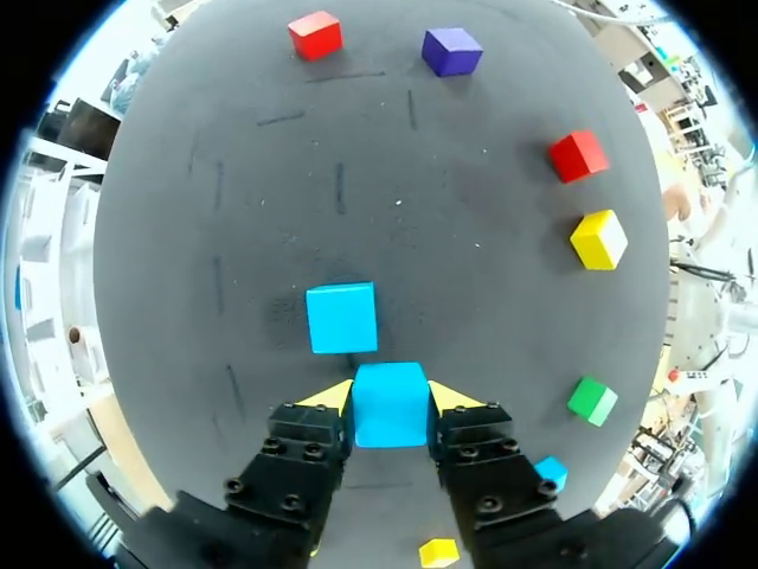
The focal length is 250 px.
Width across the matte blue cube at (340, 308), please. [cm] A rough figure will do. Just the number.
3

